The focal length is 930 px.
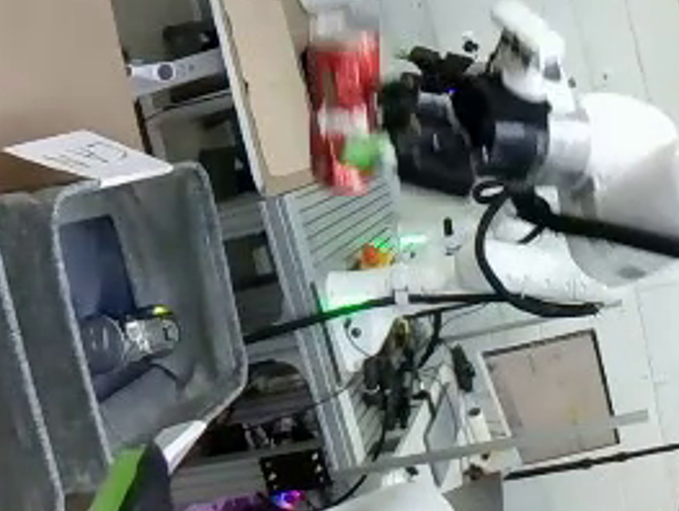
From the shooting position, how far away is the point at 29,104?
747 mm

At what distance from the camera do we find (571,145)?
72.5 cm

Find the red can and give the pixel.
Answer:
[347, 83]

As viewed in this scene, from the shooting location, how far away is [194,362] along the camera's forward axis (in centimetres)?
86.0

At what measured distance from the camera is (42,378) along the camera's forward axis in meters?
0.57

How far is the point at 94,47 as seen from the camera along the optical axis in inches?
34.29

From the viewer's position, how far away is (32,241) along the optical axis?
22.47 inches

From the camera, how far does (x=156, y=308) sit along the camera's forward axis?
82.8cm

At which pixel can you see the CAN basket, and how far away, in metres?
(156,251), 0.830 metres
